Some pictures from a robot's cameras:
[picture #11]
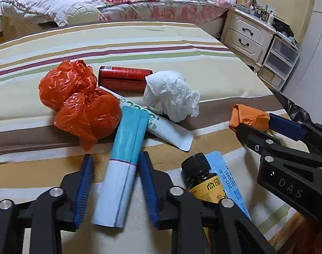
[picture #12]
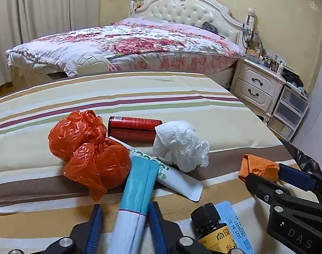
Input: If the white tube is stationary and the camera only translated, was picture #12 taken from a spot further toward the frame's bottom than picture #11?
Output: no
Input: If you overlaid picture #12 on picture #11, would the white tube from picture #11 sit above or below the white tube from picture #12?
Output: above
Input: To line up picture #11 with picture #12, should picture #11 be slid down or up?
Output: down
